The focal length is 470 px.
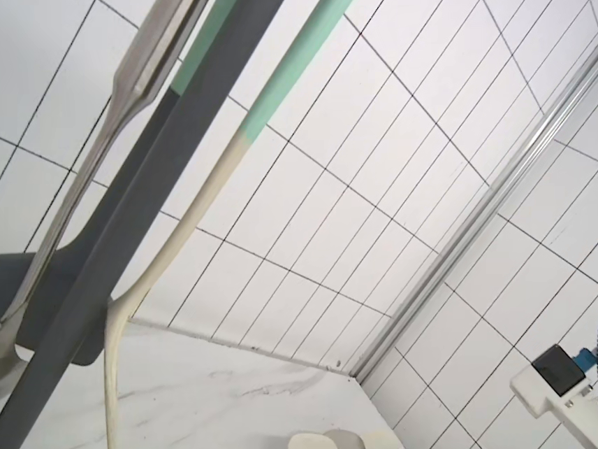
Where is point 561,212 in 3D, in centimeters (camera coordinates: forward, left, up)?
(80.5, -46.6, 1.8)

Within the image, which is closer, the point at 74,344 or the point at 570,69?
the point at 74,344

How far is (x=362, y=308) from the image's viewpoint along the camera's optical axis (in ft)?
2.923

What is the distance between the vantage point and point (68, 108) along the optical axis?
508 mm

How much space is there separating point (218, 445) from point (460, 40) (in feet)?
2.026

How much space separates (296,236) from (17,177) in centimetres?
36.8

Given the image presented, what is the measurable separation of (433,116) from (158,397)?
55.6 centimetres

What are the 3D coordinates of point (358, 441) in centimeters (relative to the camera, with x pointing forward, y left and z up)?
(61.7, -8.5, -27.9)

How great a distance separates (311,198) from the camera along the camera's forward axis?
0.714 meters

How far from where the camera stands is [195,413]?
20.86 inches

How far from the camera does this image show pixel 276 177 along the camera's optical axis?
669mm

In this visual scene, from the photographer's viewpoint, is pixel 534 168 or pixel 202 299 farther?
pixel 534 168

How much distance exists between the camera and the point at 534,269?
0.801 metres

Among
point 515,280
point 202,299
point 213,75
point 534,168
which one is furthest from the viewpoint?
point 534,168

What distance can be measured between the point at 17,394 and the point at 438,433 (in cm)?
73.3

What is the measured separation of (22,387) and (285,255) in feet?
1.607

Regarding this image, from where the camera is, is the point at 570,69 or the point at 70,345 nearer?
the point at 70,345

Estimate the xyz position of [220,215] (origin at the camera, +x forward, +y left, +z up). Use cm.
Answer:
(65.5, 10.3, 0.8)

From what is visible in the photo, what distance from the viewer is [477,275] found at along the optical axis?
87.4cm

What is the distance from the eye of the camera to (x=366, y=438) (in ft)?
2.098

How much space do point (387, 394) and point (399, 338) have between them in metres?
0.109

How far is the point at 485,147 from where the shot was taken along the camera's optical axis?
84.8 centimetres

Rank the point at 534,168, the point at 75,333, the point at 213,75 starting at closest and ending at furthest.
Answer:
the point at 213,75, the point at 75,333, the point at 534,168
